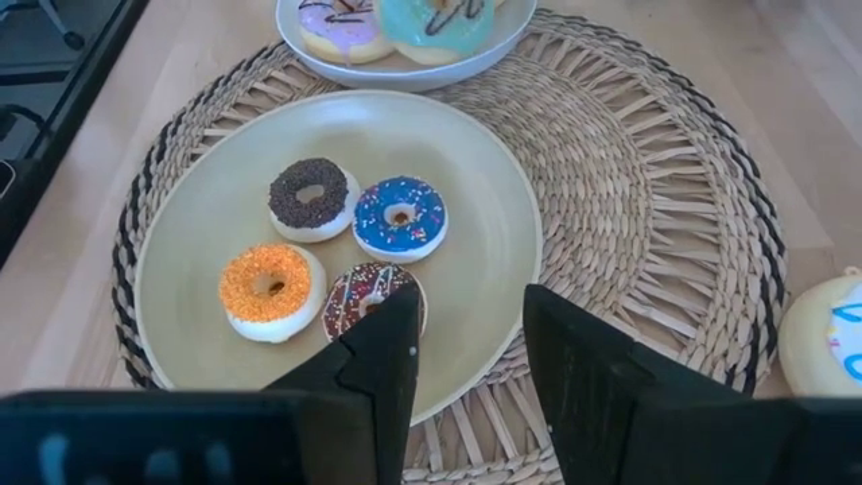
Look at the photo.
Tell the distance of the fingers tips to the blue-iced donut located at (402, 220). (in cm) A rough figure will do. 12 centimetres.
